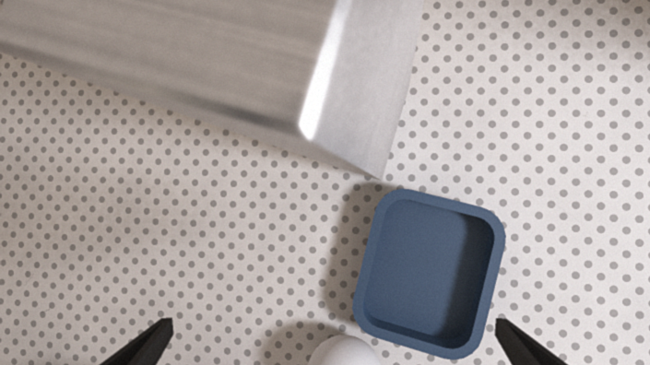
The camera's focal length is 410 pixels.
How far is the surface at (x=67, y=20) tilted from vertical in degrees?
90

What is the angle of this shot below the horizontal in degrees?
81

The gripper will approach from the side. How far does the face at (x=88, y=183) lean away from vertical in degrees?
90

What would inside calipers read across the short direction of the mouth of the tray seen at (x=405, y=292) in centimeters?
6.0

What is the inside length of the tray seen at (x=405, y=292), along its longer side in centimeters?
7.3

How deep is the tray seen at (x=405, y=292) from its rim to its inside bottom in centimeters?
1.4

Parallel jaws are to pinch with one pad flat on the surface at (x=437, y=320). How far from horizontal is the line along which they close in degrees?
90

